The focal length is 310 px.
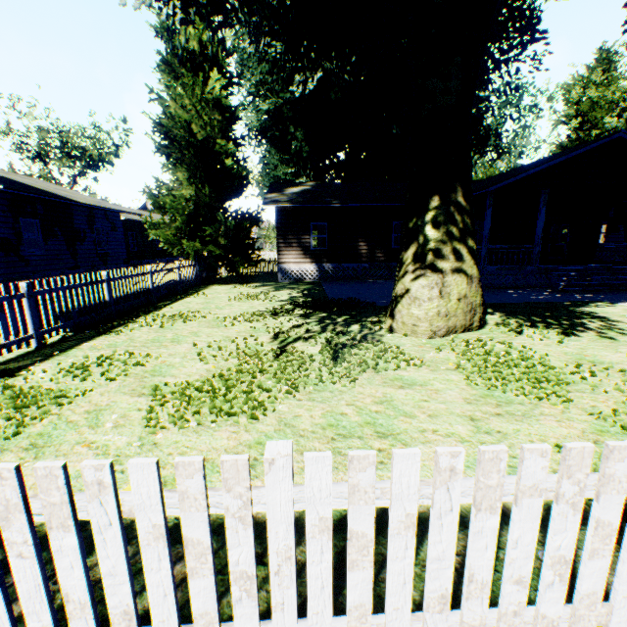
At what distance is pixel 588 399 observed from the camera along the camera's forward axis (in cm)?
444

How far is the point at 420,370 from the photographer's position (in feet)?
18.1

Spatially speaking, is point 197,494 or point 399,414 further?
point 399,414

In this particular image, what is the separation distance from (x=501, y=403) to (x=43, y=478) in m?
4.87

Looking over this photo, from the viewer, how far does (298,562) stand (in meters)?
2.21

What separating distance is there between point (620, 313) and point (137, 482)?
42.9 feet

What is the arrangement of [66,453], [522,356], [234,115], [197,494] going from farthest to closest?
[234,115] > [522,356] > [66,453] > [197,494]

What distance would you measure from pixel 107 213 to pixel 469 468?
2369 centimetres

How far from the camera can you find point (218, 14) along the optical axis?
10797mm

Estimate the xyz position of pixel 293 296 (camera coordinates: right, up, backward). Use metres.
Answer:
(-0.89, 0.76, -13.91)

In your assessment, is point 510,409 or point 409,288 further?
point 409,288

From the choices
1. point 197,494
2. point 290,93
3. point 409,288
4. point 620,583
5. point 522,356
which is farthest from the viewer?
point 290,93

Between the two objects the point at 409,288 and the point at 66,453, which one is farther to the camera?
the point at 409,288

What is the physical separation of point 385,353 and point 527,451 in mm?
4917

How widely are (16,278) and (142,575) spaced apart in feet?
53.9

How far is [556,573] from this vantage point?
60.5 inches

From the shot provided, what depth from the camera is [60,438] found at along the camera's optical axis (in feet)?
12.2

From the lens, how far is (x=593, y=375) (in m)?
5.14

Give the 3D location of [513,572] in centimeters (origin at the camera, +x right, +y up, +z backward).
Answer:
(98, -126, -153)

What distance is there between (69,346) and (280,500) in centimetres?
803

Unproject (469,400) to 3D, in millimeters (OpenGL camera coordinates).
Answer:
(2227, -1236, -4469)

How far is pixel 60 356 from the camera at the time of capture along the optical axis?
659 centimetres

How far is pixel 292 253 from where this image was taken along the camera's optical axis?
1922cm
